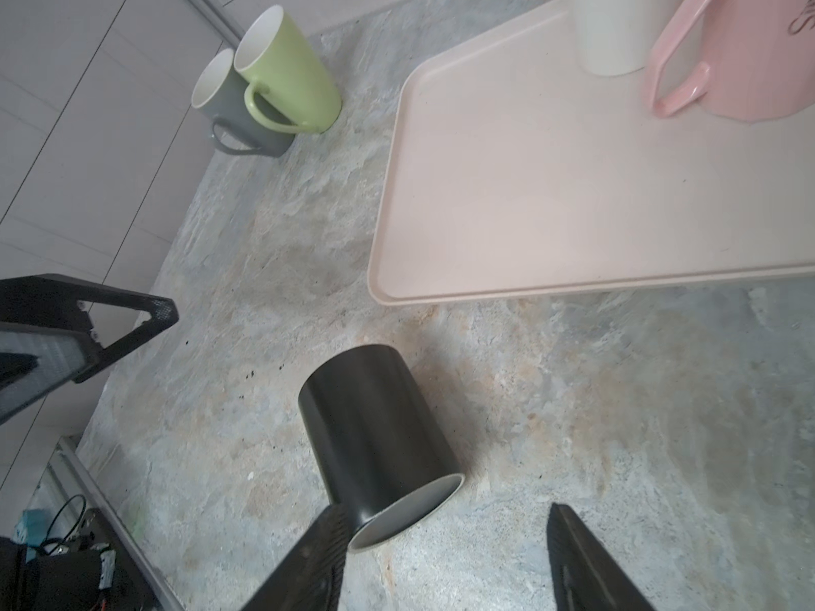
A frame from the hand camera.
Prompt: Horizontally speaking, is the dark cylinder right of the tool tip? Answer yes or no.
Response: No.

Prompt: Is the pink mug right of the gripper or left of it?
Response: Right.

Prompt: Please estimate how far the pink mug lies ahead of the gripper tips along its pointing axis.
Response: 16.7 centimetres.

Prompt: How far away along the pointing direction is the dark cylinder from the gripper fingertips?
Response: 8.5 centimetres.

